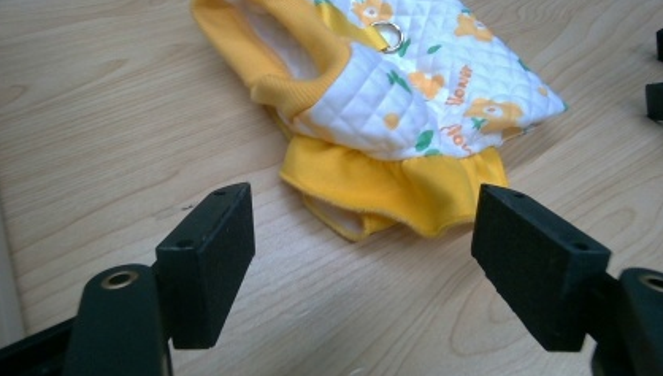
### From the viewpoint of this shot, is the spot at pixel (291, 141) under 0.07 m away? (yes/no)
No

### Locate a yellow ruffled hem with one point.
(397, 191)

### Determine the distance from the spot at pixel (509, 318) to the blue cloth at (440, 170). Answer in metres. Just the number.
Not in view

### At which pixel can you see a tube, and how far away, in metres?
Not in this picture

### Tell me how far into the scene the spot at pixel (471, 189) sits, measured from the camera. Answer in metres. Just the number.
0.132

